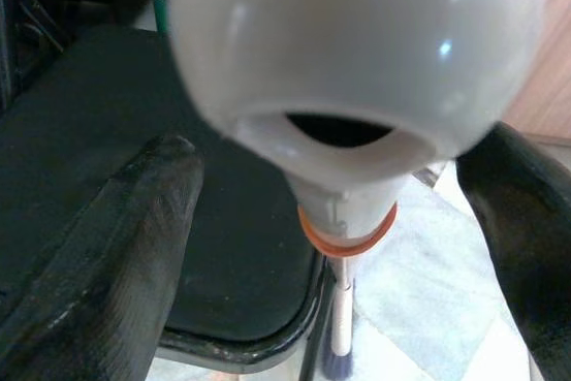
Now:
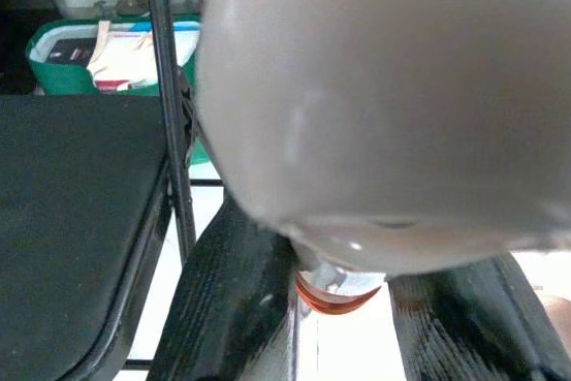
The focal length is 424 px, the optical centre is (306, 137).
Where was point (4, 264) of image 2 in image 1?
[204, 209]
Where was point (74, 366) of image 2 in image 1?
[287, 323]
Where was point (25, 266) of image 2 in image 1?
[224, 215]
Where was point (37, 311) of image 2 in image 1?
[244, 262]
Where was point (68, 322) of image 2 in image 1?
[275, 279]
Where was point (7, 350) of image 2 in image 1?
[223, 295]
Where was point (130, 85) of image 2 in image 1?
hidden
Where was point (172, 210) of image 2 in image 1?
hidden
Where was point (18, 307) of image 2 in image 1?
[224, 254]
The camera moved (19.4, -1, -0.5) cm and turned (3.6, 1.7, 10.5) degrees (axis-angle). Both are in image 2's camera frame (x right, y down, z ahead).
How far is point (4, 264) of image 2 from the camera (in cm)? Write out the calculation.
Same point in image 1: (204, 209)
Lens distortion: small
Without the rotation = (204, 209) rotated by (-3.6, -1.7, -10.5) degrees = (207, 256)
Shift in x = 207 − 4 = 203 px
Pixels from centre = 207 − 306 = -99 px
Depth = (focal length × move right − pixels from centre × move ahead) ÷ shift = (424 × 19.4 − (-99) × (-0.5)) ÷ 203 = (8225.6 − 49.5) ÷ 203 = 8176.1 ÷ 203 = 40.3 cm
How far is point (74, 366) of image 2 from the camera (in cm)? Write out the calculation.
Same point in image 1: (287, 323)
Lens distortion: small
Without the rotation = (287, 323) rotated by (-3.6, -1.7, -10.5) degrees = (311, 357)
Shift in x = 311 − 74 = 237 px
Pixels from centre = 311 − 306 = 5 px
Depth = (focal length × move right − pixels from centre × move ahead) ÷ shift = (424 × 19.4 − 5 × (-0.5)) ÷ 237 = (8225.6 − (-2.5)) ÷ 237 = 8228.1 ÷ 237 = 34.7 cm
